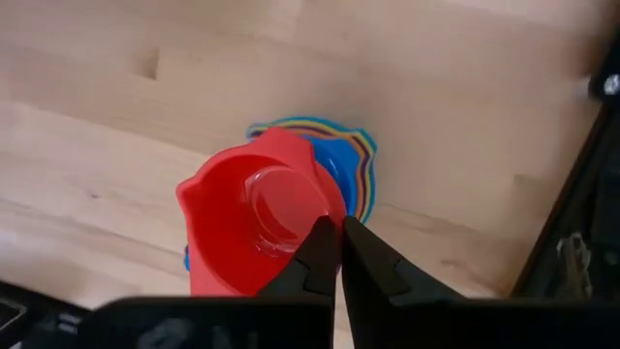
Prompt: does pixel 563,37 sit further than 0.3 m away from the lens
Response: no

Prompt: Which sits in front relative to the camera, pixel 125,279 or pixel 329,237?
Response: pixel 329,237

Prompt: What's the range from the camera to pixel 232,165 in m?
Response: 0.116 m

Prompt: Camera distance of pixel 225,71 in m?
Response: 0.230 m

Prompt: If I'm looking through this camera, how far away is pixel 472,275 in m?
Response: 0.240 m

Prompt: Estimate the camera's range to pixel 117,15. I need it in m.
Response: 0.232 m

